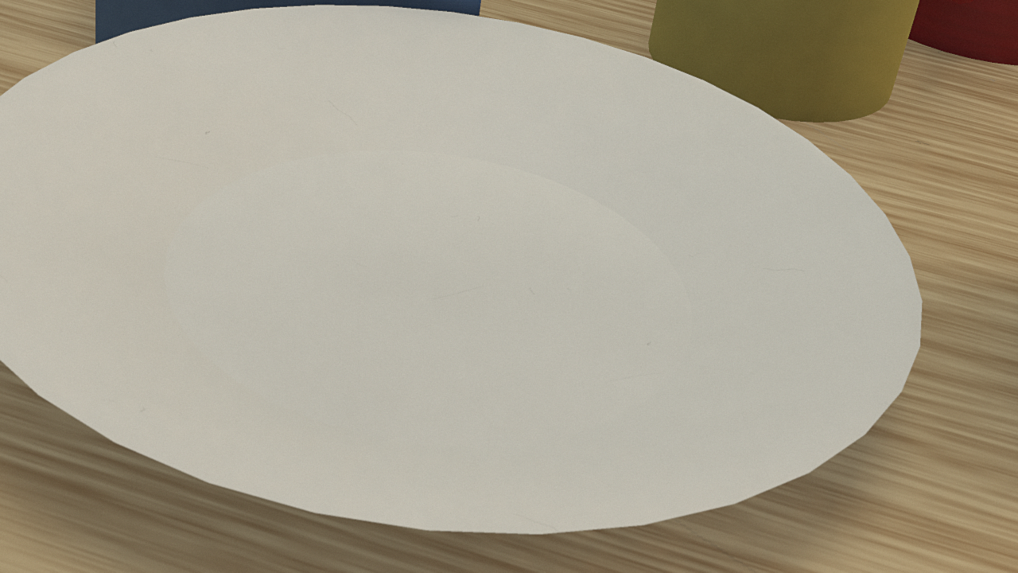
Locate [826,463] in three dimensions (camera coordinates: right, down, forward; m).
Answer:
(0.051, 0.028, 0.247)

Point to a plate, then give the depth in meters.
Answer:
[441,270], 0.272 meters

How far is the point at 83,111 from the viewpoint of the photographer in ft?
0.92

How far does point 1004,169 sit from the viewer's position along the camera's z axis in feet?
1.14

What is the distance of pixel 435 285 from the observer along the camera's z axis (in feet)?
0.88

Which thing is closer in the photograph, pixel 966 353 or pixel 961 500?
pixel 961 500

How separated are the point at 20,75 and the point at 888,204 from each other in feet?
0.60

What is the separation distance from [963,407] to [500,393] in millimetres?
82

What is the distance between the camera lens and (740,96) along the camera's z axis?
1.154 ft

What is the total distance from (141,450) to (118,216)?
76 millimetres

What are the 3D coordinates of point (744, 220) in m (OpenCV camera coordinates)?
(0.044, -0.012, 0.288)

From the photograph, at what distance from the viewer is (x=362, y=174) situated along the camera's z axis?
29.6cm

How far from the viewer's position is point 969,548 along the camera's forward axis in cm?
23.4

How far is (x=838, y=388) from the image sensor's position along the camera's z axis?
0.774 feet

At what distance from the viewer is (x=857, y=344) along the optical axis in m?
0.25

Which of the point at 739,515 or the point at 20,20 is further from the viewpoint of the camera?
the point at 20,20

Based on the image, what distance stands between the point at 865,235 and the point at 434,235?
0.08 meters
